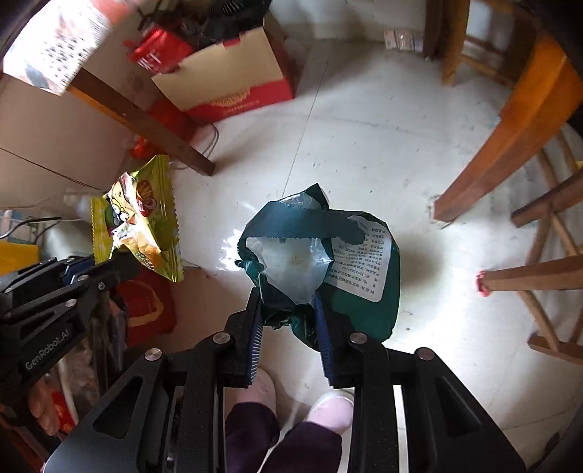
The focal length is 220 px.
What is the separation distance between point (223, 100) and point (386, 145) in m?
0.508

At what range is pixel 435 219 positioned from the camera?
0.438 m

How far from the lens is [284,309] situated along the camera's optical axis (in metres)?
0.104

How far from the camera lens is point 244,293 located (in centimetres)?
55.0

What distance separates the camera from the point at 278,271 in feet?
0.369

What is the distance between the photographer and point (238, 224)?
589 millimetres

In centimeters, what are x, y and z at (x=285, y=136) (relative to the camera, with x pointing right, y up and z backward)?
(0.4, 29.6, -59.4)

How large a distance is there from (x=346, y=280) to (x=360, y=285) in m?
0.010

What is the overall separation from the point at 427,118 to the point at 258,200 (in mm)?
549

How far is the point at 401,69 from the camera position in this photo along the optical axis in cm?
51.9

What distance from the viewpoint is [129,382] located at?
4.9 cm

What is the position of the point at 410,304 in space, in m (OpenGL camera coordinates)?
(0.281, -0.143, -0.427)

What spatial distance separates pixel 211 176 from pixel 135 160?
38.2cm

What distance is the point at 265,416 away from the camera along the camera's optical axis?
38.8 cm

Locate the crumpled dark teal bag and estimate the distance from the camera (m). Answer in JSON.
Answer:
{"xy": [321, 262], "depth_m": 0.117}

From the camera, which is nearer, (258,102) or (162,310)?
(162,310)

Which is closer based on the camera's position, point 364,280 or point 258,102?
point 364,280

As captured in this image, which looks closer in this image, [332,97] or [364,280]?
[364,280]
